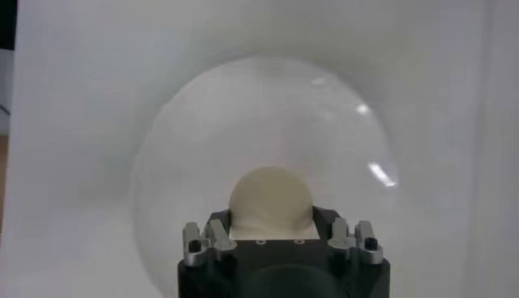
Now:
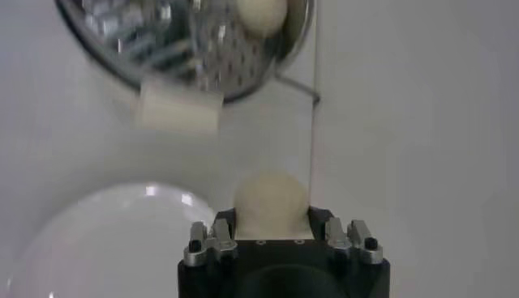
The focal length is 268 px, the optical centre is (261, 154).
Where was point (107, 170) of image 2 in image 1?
[232, 43]
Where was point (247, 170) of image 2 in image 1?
[408, 56]
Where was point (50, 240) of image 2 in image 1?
[174, 128]
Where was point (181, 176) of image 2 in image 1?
[324, 59]
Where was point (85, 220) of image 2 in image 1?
[212, 105]
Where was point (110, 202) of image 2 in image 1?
[242, 81]
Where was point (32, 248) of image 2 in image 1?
[155, 134]
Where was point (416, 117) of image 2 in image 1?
out of view
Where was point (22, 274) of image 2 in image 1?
[147, 168]
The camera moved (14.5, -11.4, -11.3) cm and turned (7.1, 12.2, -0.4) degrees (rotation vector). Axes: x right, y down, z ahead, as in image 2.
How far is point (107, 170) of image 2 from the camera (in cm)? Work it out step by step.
Match in image 1: (232, 43)
Lens distortion: small
Without the rotation = (232, 43) rotated by (-7.1, -12.2, 0.4) degrees = (175, 76)
Parallax in y = 76 − 170 = -94 px
Pixels from centre = 76 − 154 = -78 px
Depth = (focal length × move down − pixels from centre × move ahead) / parallax = (268 × (-11.4) − (-78) × (-11.3)) / (-94) = (-3055.2 − 881.4) / (-94) = -3936.6 / (-94) = 41.9 cm
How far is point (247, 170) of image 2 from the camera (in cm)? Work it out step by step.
Match in image 1: (408, 56)
Lens distortion: small
Without the rotation = (408, 56) rotated by (-7.1, -12.2, 0.4) degrees = (337, 99)
Parallax in x = 337 − 247 = 90 px
Pixels from centre = 337 − 261 = 76 px
Depth = (focal length × move right − pixels from centre × move ahead) / parallax = (268 × 14.5 − 76 × (-11.3)) / 90 = (3886 − (-858.8)) / 90 = 4744.8 / 90 = 52.7 cm
